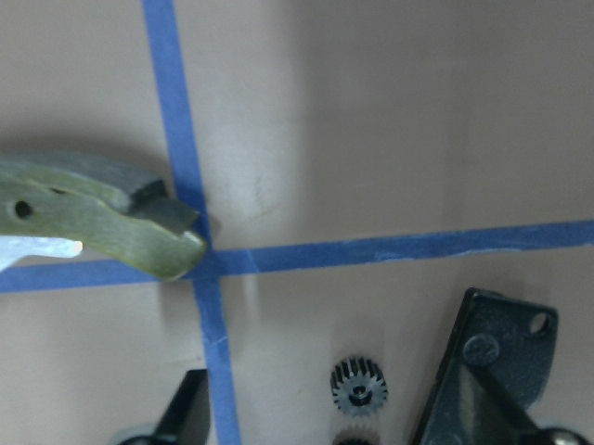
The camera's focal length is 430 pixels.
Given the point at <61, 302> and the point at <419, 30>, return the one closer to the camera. The point at <419, 30>
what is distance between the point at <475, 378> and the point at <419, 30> Approximately 11.4cm
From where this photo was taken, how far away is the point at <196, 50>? Approximately 14.1cm
